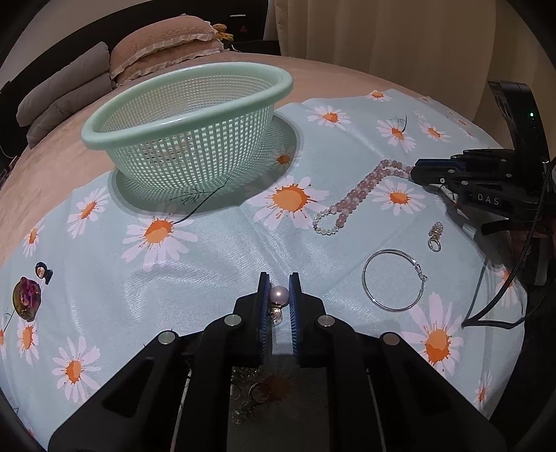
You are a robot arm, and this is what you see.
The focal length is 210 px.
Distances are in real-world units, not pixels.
what is distance between the point at <307, 155> and the point at <335, 111> 0.12 m
Report the depth value at the point at <268, 224>. 0.15 m
Let me know the depth of the point at <261, 268>. 0.13 m
As seen in the photo, which lies farther from the camera: the point at <209, 182> or the point at <307, 155>? The point at <307, 155>
